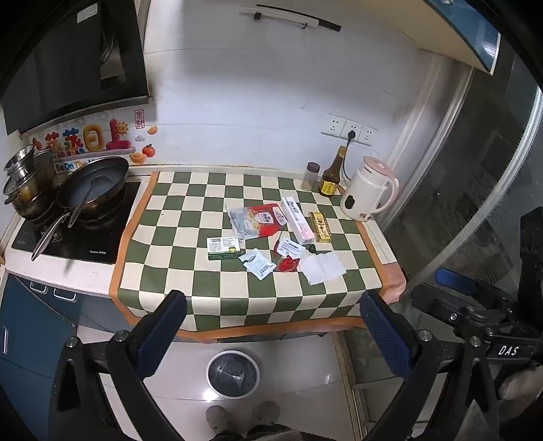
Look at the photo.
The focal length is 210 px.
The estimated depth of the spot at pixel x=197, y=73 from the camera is 53.1cm.
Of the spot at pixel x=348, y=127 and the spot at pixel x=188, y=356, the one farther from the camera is the spot at pixel x=188, y=356.
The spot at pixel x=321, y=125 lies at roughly 76.9cm from the camera.
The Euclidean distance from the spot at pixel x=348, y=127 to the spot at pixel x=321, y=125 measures 12.7cm.
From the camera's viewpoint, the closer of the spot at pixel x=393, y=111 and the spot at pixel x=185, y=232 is the spot at pixel x=185, y=232.
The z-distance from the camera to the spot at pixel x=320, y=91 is 65.7cm.
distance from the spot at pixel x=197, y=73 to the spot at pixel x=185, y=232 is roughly 54.8cm
